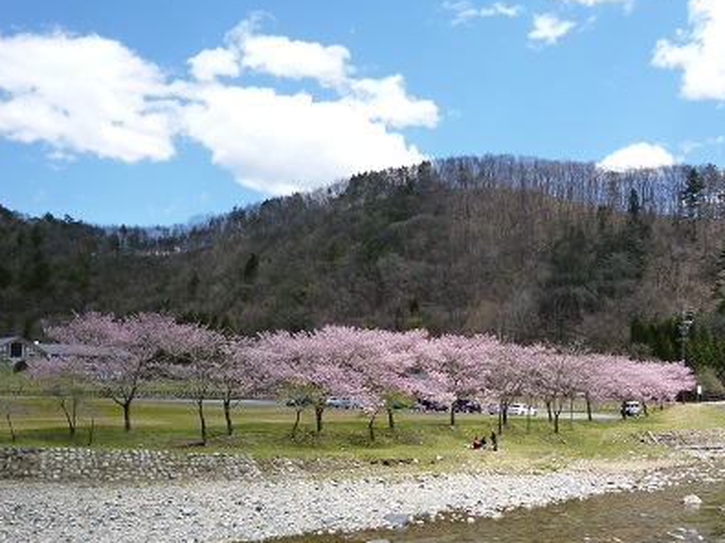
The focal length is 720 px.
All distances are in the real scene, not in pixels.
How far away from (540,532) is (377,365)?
20.9 meters

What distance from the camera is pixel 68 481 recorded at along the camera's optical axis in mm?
28921

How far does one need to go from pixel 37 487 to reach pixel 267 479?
8601 millimetres

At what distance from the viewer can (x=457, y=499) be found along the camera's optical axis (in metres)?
25.6

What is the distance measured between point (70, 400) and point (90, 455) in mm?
8529

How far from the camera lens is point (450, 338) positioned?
5227 centimetres

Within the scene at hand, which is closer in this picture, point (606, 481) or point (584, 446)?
point (606, 481)

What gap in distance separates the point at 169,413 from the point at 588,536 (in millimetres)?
33768

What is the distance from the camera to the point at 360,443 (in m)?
37.7

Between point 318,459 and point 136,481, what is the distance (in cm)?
785

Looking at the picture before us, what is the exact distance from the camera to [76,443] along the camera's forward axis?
3285cm

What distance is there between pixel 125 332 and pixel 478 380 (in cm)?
2189

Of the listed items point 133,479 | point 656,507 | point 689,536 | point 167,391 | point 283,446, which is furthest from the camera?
point 167,391

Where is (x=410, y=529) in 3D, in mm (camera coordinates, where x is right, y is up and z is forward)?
(1427, -7707, 20885)

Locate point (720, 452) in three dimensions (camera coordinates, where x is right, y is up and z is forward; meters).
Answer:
(22.84, -11.56, 43.60)

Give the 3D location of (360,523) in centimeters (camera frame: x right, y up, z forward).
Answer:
(-5, -777, 2162)

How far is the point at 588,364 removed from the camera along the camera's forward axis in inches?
2029

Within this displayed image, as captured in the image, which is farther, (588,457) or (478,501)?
(588,457)

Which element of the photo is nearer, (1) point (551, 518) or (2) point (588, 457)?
(1) point (551, 518)

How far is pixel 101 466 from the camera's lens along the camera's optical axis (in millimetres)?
30033

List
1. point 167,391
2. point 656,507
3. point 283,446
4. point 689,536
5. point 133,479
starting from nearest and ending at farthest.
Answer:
point 689,536, point 656,507, point 133,479, point 283,446, point 167,391

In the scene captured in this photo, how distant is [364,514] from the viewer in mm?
22918

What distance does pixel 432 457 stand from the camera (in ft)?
114
